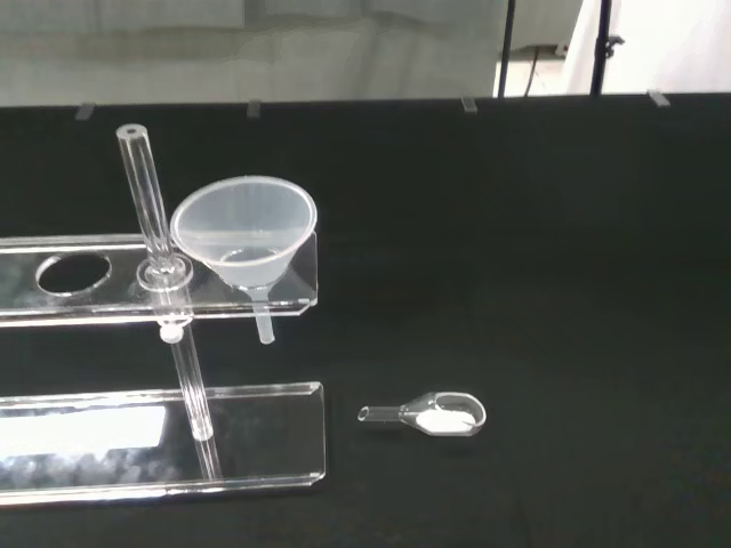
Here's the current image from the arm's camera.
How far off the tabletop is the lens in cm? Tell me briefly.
It's 48.3 cm up.
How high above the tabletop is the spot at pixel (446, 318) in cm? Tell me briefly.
Its height is 0.0 cm.
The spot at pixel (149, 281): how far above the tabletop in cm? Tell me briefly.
Its height is 18.1 cm.
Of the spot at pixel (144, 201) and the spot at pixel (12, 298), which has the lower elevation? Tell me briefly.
The spot at pixel (12, 298) is lower.
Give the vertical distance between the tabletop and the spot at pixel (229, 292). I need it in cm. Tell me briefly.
Its height is 18.2 cm.
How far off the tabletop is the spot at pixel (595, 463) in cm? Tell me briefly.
It's 0.0 cm up.
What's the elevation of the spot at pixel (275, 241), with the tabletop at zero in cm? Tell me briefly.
Its height is 18.8 cm.
